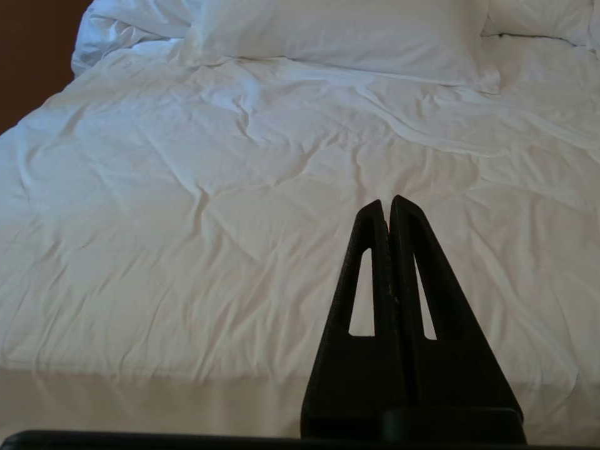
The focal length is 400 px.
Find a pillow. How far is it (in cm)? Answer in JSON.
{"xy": [407, 38], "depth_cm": 92.7}
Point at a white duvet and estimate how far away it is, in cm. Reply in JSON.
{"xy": [154, 208], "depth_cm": 62.7}
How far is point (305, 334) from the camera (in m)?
0.472
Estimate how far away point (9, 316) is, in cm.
50.1
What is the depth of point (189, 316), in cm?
48.8
